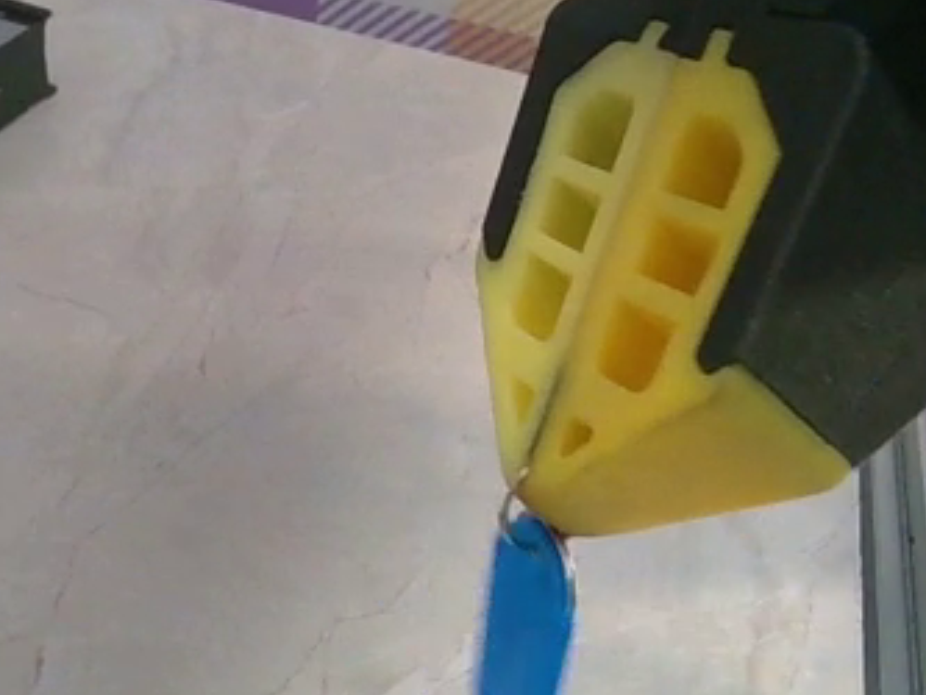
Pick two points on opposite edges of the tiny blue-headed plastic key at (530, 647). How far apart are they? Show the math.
Actual size ≈ 1.3 cm
Edge pixels: (478, 639), (569, 653)
Apparent size = √((569 − 478)² + (653 − 639)²) = 92 px
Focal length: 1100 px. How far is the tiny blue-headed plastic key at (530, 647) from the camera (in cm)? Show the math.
Distance from the camera = focal length × actual size ÷ apparent size = 1100 × 1.3 ÷ 92 = 15.5 cm
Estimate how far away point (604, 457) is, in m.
0.138
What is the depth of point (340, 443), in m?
0.391
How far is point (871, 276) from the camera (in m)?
0.125
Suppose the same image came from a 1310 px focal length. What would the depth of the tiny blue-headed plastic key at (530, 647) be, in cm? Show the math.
Distance from the camera = focal length × actual size ÷ apparent size = 1310 × 1.3 ÷ 92 = 18.5 cm
